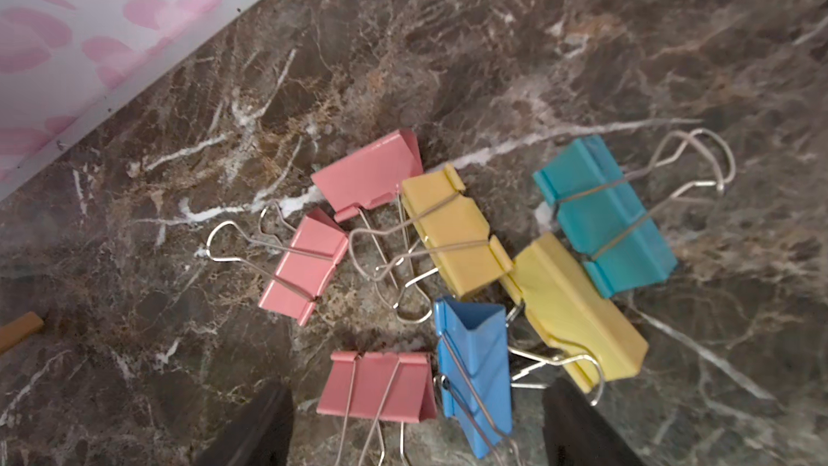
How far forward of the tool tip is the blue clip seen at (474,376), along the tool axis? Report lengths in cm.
I'd say 2.9 centimetres.
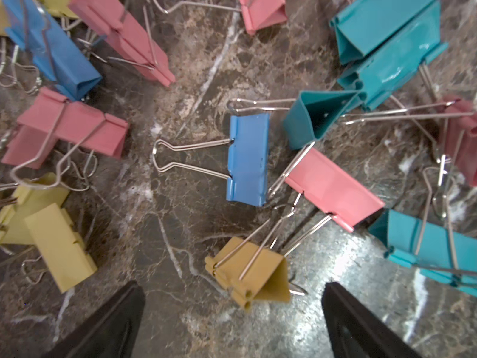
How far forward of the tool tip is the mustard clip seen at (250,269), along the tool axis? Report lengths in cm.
I'd say 1.7 centimetres.
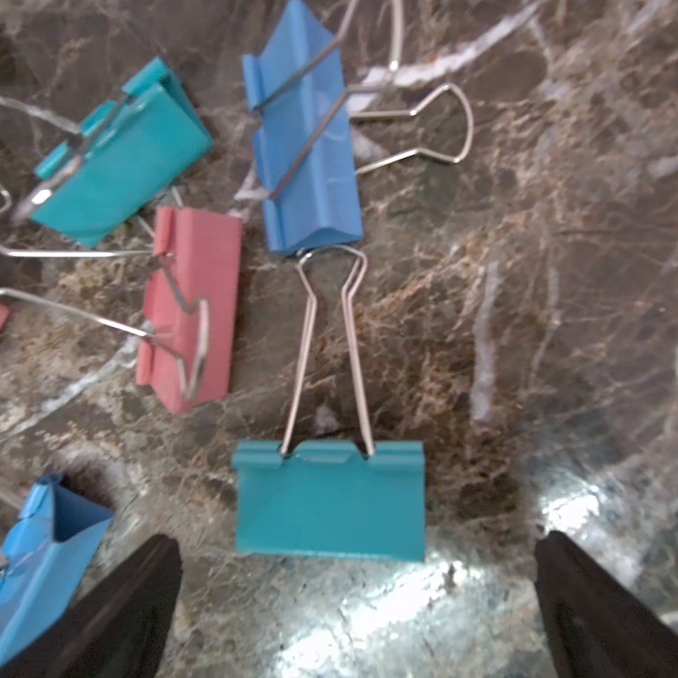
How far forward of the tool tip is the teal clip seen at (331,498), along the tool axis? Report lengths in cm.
I'd say 0.9 centimetres.
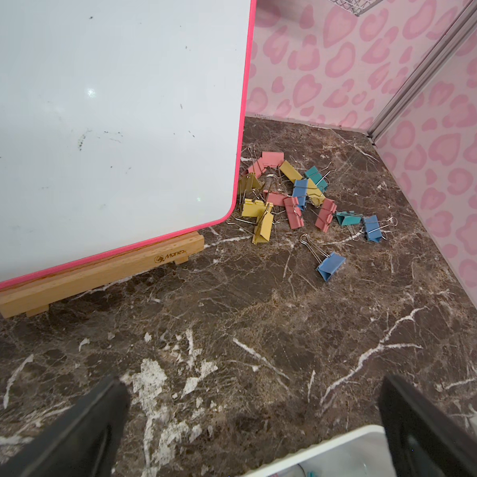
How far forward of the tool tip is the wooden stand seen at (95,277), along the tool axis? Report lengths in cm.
I'd say 15.0 centimetres.
